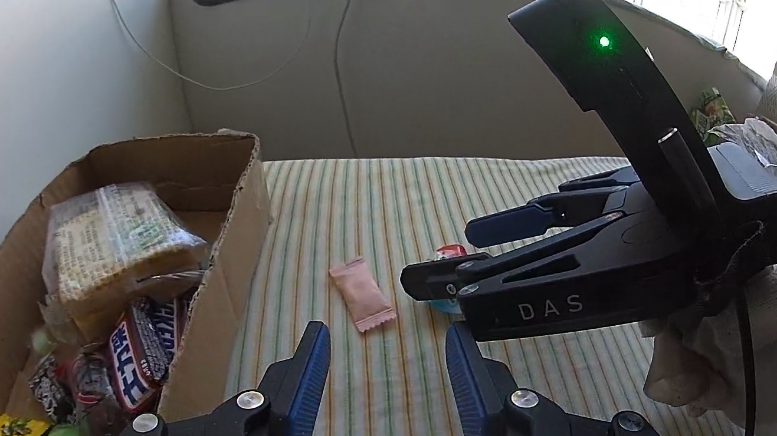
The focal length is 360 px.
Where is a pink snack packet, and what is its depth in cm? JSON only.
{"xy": [369, 307], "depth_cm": 19.5}
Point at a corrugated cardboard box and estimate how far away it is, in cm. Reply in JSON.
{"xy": [212, 182], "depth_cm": 23.5}
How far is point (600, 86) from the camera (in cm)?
8.5
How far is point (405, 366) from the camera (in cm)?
17.4
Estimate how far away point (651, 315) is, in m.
0.083
